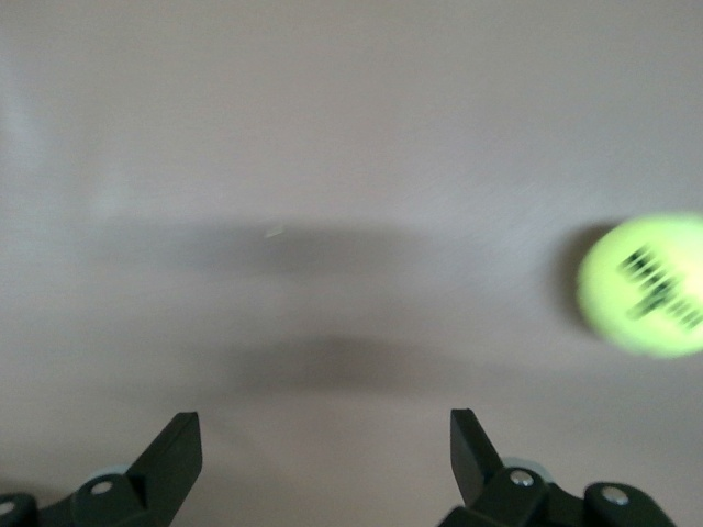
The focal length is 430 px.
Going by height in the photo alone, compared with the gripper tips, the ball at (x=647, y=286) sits higher.
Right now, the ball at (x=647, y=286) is 0.164 m from the gripper tips.
